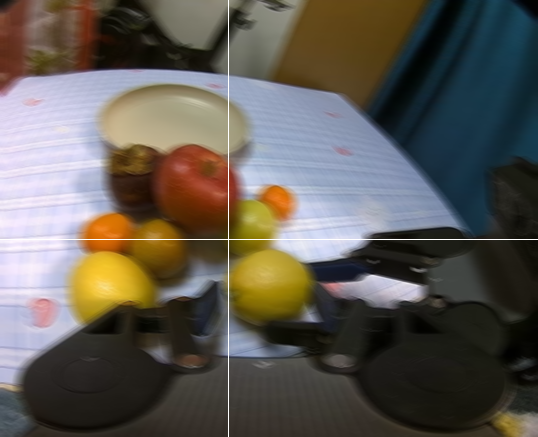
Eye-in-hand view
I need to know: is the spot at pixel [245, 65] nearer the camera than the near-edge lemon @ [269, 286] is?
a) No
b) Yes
a)
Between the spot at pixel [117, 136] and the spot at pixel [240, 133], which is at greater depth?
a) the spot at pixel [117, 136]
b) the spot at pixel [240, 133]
b)
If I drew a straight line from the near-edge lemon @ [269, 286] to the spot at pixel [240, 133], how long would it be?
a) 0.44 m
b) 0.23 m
b)
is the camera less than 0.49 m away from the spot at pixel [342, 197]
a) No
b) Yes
b)
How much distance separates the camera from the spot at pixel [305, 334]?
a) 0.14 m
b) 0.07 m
a)
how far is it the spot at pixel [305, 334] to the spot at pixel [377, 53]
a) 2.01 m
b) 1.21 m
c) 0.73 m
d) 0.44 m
c)
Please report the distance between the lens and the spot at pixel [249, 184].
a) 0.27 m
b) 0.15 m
a)
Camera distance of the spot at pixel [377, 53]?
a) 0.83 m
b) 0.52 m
b)
